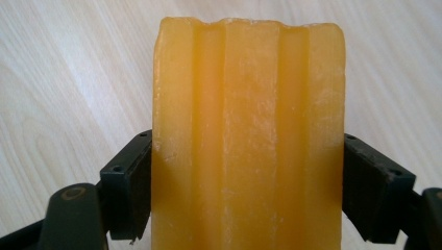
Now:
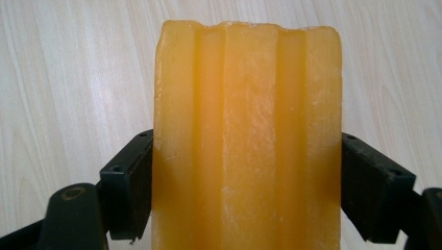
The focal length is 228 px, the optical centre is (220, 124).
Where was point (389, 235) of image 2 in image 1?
on the gripper
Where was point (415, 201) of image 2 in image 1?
on the gripper
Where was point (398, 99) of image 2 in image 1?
out of view
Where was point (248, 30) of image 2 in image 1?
moved
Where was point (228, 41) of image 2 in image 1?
moved
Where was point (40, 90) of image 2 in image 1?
out of view
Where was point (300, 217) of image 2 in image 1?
moved
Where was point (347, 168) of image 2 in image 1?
on the gripper
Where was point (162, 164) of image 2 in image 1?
moved
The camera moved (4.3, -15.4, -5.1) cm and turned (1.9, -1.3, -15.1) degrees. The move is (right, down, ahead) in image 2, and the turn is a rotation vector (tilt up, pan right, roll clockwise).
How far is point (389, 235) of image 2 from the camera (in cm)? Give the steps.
Match in image 1: it moves with the camera, so can't triangulate
Estimated depth ≈ 6.8 cm
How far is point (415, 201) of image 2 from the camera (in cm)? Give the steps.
Match in image 1: it moves with the camera, so can't triangulate
Estimated depth ≈ 6.3 cm
